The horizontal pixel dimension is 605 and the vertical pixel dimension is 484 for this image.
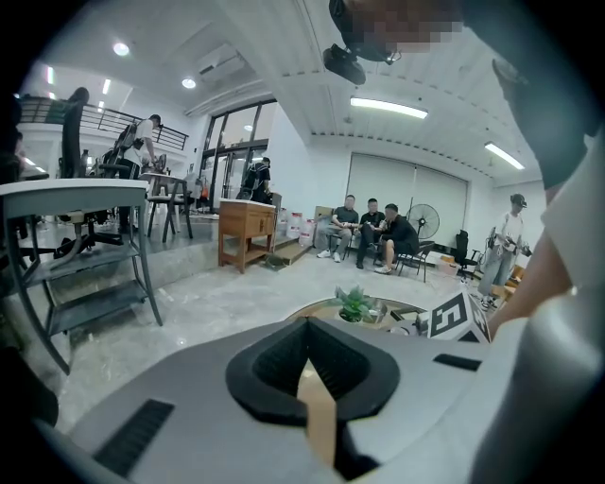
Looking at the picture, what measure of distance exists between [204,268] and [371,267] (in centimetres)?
244.7

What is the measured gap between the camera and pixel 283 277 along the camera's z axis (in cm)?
152.7

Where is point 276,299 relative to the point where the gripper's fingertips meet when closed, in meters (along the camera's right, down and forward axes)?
(-0.224, 0.405, 0.986)

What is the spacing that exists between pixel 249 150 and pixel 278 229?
10.598 ft

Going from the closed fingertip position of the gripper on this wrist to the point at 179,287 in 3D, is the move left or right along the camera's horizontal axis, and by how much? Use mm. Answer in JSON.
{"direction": "left", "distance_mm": 1041}

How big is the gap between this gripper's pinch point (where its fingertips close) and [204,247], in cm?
155.2

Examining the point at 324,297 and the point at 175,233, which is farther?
the point at 175,233

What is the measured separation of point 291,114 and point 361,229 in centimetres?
257.2

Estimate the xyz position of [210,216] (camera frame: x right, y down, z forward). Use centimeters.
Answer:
(-304.1, -84.5, 414.4)

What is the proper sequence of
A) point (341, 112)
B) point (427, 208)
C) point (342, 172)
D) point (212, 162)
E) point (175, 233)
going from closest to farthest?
point (175, 233), point (341, 112), point (427, 208), point (342, 172), point (212, 162)

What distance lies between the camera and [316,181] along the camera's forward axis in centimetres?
348.6

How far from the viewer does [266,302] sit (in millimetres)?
1035

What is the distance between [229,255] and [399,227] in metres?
2.350

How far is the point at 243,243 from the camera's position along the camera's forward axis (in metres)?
1.357

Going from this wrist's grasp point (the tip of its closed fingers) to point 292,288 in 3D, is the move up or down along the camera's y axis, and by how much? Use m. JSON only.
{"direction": "down", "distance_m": 0.385}

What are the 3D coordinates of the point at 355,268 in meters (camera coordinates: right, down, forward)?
(0.831, 0.416, 2.152)

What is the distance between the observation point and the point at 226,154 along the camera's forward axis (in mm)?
4538

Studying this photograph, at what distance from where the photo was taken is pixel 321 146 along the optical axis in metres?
3.283

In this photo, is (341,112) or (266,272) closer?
(266,272)

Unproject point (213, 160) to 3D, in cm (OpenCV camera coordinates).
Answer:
(-367.7, -337.6, 476.7)

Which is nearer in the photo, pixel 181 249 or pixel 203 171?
pixel 181 249

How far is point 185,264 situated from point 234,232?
1.858ft

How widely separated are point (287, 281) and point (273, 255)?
45.3 cm

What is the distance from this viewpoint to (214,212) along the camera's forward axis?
502.6cm

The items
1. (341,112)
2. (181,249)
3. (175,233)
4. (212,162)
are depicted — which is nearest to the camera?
(181,249)

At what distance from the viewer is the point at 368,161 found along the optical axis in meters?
3.164

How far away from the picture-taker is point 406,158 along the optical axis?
2.746 metres
